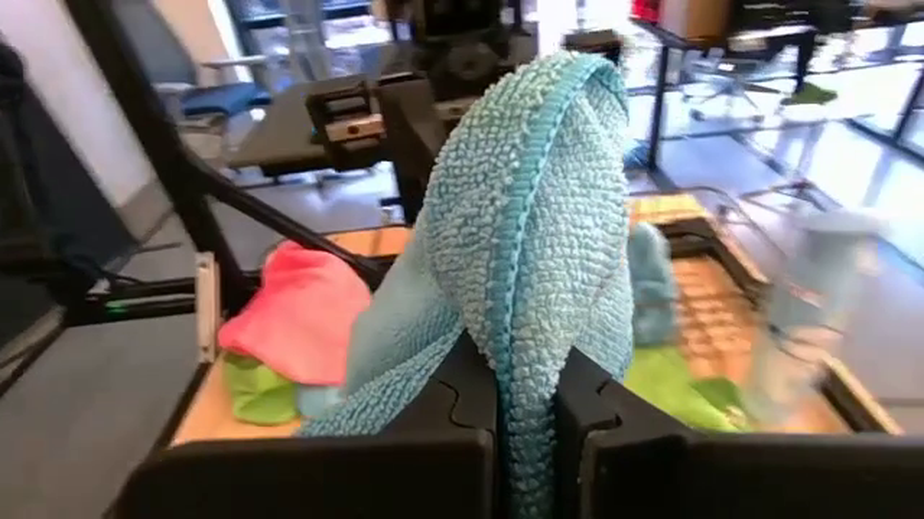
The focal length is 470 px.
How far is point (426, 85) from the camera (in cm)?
24.9
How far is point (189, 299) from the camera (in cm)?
73.5
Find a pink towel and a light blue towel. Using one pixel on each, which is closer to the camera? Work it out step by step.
Pink towel: at (293, 323), depth ≈ 57.2 cm
Light blue towel: at (511, 268), depth ≈ 8.0 cm
Comparison: 8.0 < 57.2
Closer: light blue towel
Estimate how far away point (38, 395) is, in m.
1.79
